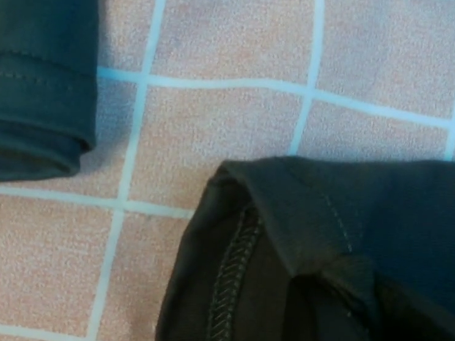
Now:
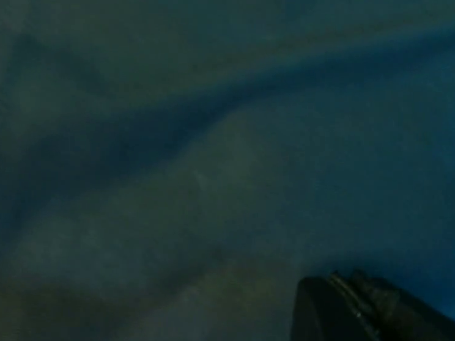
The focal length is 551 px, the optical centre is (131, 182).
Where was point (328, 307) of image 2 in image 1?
on the gripper
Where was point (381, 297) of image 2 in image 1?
on the gripper
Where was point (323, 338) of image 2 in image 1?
on the gripper
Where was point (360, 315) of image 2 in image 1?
on the gripper
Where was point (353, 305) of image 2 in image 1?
on the gripper
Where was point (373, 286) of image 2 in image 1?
on the gripper
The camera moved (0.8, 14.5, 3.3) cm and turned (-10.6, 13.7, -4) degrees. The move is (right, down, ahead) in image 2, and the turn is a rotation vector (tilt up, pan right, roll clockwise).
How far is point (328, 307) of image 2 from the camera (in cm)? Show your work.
Match in image 1: it moves with the camera, so can't triangulate
Estimated depth: about 10.1 cm
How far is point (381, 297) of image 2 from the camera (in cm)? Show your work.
Match in image 1: it moves with the camera, so can't triangulate
Estimated depth: about 10.4 cm
